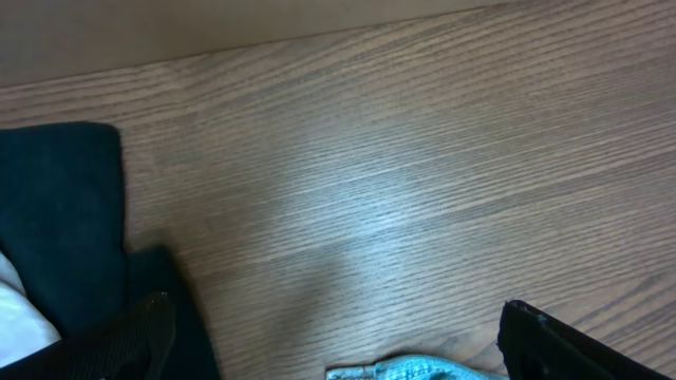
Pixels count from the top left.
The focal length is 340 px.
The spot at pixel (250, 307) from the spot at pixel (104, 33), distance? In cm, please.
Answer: Roughly 20.1 centimeters in a straight line.
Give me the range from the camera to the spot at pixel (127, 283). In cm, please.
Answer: Roughly 22.2 centimeters from the viewpoint.
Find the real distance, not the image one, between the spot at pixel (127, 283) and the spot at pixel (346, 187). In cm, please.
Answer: Straight line: 16.3 centimeters.
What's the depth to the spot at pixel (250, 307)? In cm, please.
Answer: It's roughly 24.7 centimeters from the lens.
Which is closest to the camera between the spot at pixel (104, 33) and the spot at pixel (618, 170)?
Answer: The spot at pixel (104, 33) is nearer.
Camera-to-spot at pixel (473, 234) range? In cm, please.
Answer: That's 27.2 centimeters.
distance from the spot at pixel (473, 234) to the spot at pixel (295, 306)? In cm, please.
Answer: Somewhere around 14.9 centimeters.
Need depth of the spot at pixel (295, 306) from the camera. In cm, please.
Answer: Roughly 25.1 centimeters from the viewpoint.
